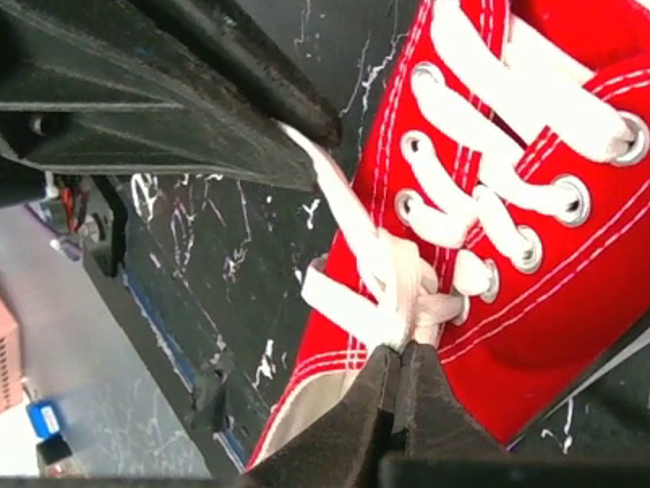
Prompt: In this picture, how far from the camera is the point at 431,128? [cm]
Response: The depth is 15.3 cm.

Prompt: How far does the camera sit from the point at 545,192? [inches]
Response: Looks like 5.2 in.

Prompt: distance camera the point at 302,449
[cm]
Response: Looks like 8.8 cm.

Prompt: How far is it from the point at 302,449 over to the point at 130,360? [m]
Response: 0.481 m

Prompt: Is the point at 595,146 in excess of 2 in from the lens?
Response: Yes

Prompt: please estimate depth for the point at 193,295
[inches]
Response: Looks like 16.0 in.

